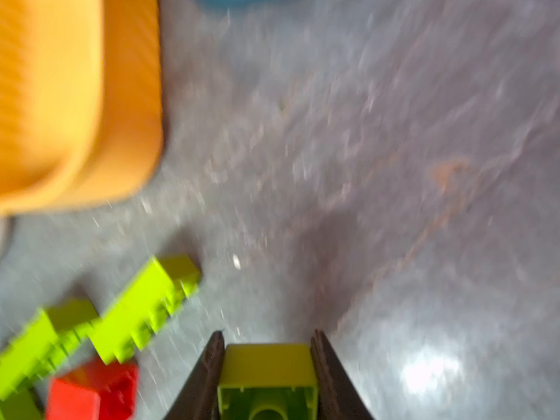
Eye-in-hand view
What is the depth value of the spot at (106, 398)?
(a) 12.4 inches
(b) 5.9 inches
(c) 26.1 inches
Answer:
(b)
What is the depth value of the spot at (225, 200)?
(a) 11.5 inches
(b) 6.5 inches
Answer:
(b)
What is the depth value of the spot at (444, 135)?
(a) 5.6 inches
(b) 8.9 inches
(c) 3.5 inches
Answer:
(a)
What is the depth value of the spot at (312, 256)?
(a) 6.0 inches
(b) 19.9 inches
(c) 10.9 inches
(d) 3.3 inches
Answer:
(a)
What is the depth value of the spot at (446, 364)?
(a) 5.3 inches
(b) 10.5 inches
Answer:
(a)
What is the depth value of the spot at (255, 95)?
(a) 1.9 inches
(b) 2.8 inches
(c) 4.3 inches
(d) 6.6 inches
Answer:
(d)
